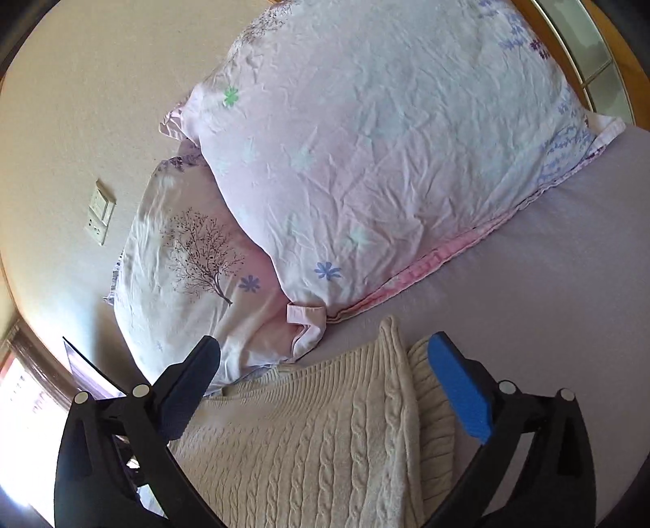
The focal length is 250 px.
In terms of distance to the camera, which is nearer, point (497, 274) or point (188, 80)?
point (497, 274)

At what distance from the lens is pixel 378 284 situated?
0.799 ft

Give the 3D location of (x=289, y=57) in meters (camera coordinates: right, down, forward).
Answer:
(-0.029, -0.170, 0.152)

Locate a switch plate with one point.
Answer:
[100, 215]

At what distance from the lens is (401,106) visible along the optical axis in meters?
0.14

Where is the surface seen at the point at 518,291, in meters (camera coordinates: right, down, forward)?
(0.141, 0.019, 0.140)

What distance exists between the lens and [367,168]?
0.568 ft

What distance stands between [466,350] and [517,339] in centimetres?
3.9

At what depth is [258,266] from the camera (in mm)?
307

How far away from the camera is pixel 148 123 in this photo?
12.31 inches

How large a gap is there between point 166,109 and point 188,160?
12.9 cm

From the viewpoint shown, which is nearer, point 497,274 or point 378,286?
point 497,274

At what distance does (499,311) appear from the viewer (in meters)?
0.14

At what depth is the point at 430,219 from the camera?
0.614 feet

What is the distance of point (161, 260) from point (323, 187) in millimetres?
260

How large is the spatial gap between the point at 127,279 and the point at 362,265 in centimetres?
39.9

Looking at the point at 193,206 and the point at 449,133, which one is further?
the point at 193,206

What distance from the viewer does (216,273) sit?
0.30m
